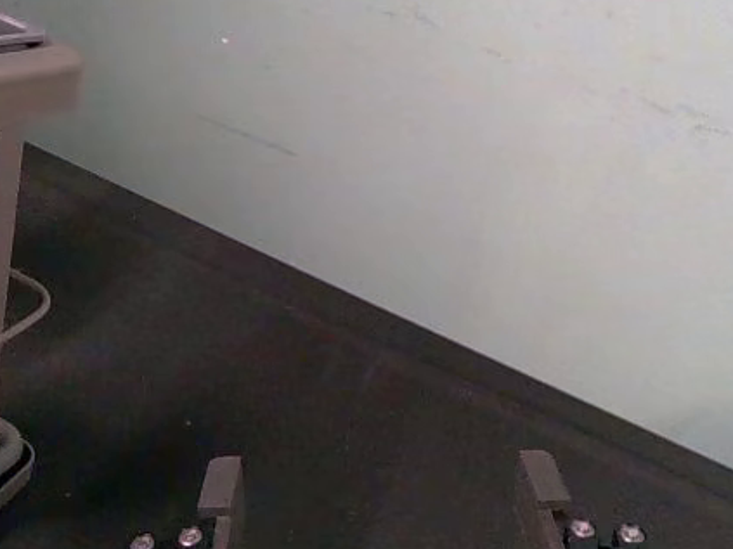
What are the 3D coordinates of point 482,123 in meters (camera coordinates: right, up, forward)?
(0.115, 0.150, 0.673)

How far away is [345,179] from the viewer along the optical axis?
73.7 cm

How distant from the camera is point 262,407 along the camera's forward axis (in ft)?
1.055

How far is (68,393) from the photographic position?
288 mm

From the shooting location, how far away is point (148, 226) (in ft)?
1.405

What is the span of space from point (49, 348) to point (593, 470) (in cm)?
28.2

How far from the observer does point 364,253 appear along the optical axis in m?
0.771

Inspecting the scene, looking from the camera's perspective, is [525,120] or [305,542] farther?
[525,120]

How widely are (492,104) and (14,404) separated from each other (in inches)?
20.46

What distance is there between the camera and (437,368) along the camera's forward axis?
0.403m

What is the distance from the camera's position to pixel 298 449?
309 mm

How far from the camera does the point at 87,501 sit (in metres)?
0.249

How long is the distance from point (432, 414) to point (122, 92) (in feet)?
1.904

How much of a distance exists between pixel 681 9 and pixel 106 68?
1.955 feet

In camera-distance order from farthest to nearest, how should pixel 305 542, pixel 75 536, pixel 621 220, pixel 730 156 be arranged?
pixel 621 220, pixel 730 156, pixel 305 542, pixel 75 536

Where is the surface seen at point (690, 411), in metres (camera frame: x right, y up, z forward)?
(0.343, -0.144, 0.750)

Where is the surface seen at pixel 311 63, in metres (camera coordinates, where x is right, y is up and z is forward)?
(-0.057, 0.219, 0.692)

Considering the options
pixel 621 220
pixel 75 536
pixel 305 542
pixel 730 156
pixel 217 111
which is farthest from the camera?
pixel 217 111

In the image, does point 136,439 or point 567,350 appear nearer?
point 136,439

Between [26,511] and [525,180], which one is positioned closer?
[26,511]

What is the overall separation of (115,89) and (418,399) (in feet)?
1.890

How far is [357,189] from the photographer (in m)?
0.739

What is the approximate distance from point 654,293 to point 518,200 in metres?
0.165
